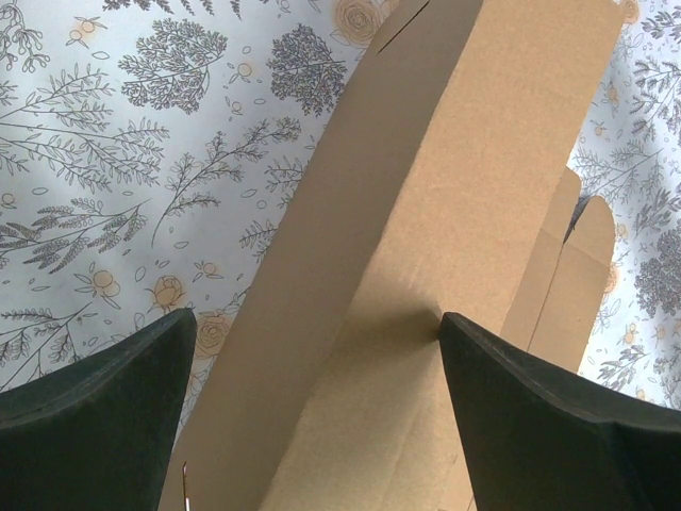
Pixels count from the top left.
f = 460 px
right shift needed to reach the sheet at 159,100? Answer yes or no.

no

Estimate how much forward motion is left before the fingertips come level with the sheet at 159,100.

about 180 mm

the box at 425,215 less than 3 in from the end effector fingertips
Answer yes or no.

yes

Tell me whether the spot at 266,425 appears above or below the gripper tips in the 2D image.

below

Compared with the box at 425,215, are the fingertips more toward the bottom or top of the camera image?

bottom

